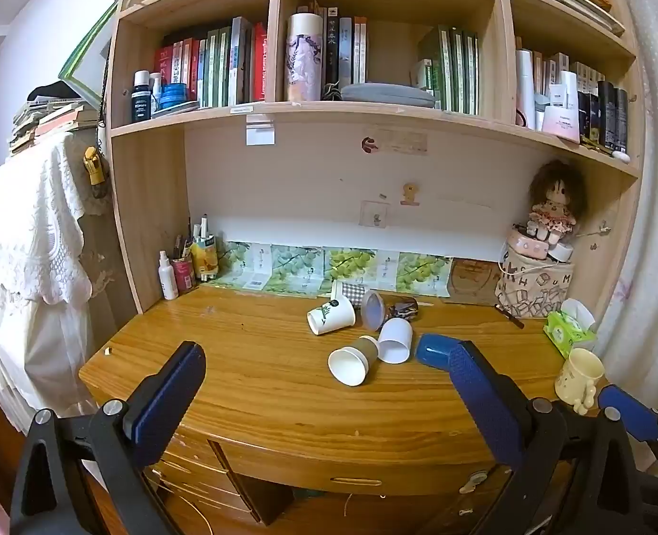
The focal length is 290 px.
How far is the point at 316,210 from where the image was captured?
0.765m

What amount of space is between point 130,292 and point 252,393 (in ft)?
1.524

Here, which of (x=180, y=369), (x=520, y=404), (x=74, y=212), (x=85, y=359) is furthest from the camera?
(x=85, y=359)

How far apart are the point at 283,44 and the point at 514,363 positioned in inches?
29.52

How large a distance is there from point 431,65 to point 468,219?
41.0 centimetres

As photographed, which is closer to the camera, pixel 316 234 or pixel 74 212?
pixel 74 212

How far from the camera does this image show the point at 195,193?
786mm

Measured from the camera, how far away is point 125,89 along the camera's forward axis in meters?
0.436

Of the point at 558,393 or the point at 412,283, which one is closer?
the point at 558,393

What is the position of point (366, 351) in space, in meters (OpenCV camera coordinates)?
(0.064, 0.144, 0.486)

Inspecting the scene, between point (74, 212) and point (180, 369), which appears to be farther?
point (74, 212)

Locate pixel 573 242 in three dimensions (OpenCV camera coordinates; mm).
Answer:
(661, -63, 584)

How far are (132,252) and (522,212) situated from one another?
1017mm

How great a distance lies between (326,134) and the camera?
680 millimetres

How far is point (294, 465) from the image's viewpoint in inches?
14.68

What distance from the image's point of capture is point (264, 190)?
76.0 cm

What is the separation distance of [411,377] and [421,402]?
2.45 inches

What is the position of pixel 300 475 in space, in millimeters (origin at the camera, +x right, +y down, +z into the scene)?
(-45, 345, 394)

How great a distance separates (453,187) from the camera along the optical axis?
69.0cm

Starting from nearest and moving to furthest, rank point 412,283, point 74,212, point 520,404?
point 520,404 < point 74,212 < point 412,283

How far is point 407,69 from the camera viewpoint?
1.883 ft

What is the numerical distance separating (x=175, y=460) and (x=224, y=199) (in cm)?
69.4

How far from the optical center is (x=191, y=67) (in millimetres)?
501
